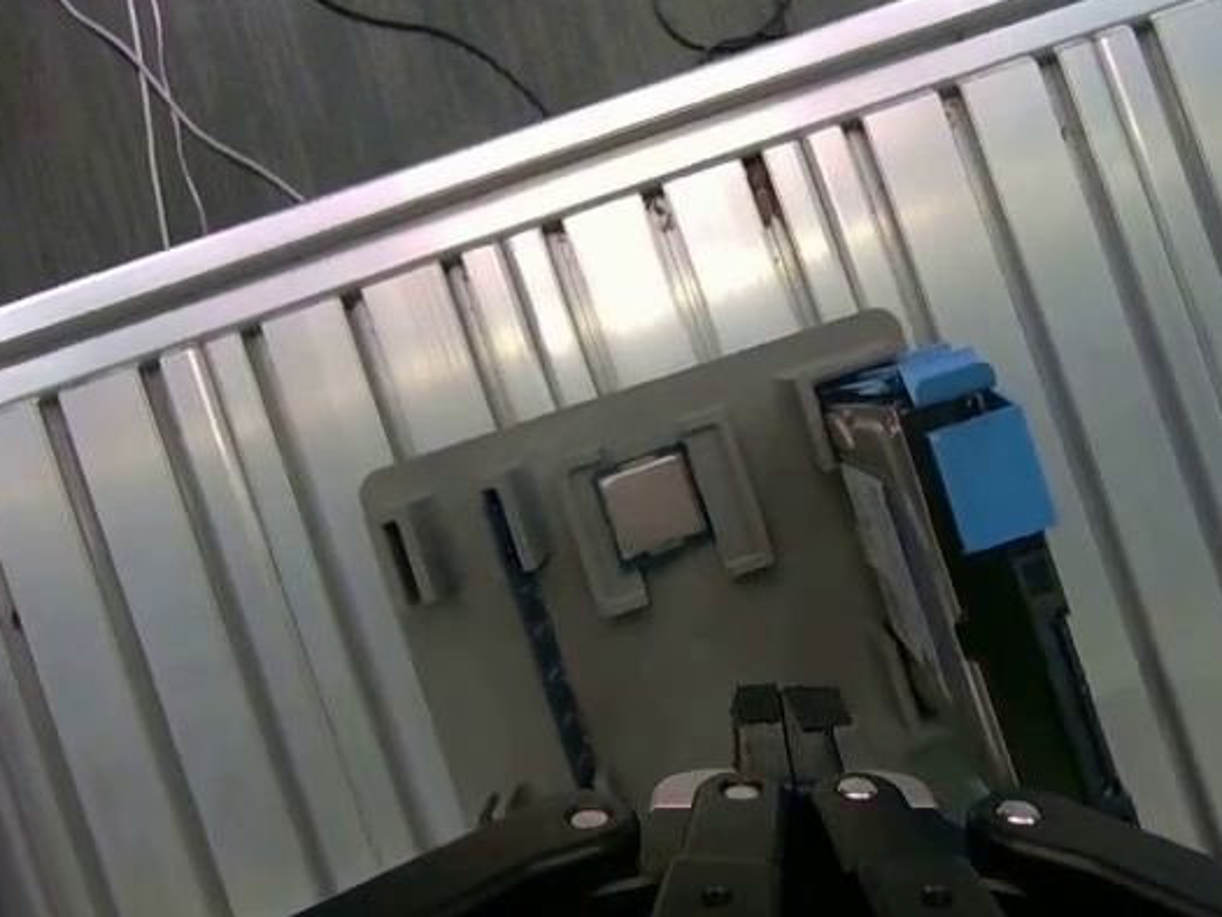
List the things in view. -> Gripper, grey board, silver chip, dark strip, component with blue part, grooved metal surface, cables
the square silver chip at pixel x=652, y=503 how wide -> 3.2 cm.
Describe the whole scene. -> A black gripper with its jaws close together reaches over a grey board with raised holders, which sits on a grooved silver metal surface. A square silver chip and a thin dark strip are on the board, and a larger component with a blue part is at its right side. Beyond the metal edge is a dark surface with a few loose cables.
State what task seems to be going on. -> The gripper seems to be handling or sorting computer parts on a board with holders.
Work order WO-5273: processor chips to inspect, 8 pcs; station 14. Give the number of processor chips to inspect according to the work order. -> 8 pcs
